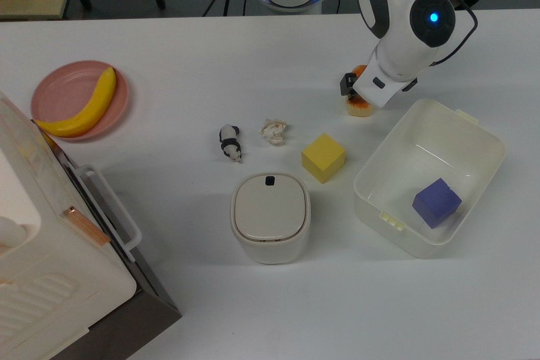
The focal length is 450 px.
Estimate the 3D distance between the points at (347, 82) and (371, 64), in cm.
11.1
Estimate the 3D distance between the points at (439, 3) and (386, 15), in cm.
7.9
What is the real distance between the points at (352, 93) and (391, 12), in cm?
26.8
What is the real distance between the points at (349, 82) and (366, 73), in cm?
10.3
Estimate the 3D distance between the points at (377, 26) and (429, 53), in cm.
9.6
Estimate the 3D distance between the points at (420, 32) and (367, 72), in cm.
14.7
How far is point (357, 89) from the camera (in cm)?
76.7
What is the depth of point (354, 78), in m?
0.862
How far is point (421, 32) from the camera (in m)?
0.625
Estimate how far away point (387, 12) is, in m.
0.664
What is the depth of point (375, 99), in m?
0.762
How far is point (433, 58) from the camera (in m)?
0.674
